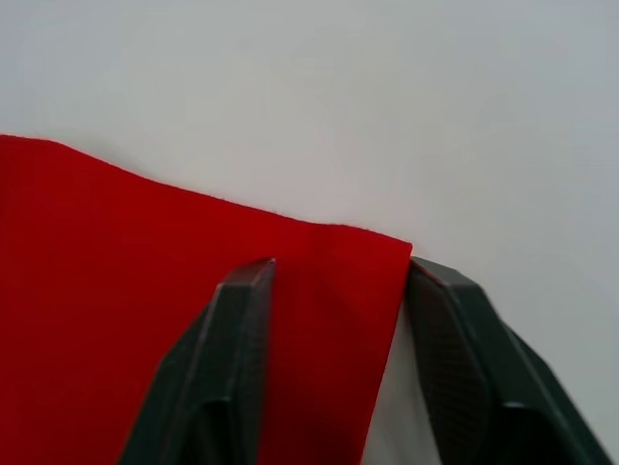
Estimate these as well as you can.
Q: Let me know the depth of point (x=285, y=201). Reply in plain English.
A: Point (x=285, y=201) is at a depth of 10.7 cm.
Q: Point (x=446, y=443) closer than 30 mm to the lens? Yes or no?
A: No
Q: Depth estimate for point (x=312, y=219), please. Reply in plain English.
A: Point (x=312, y=219) is at a depth of 10.3 cm.
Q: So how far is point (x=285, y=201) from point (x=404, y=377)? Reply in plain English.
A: The distance of point (x=285, y=201) from point (x=404, y=377) is about 5.3 cm.
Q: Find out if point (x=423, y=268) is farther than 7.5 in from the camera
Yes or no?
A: No
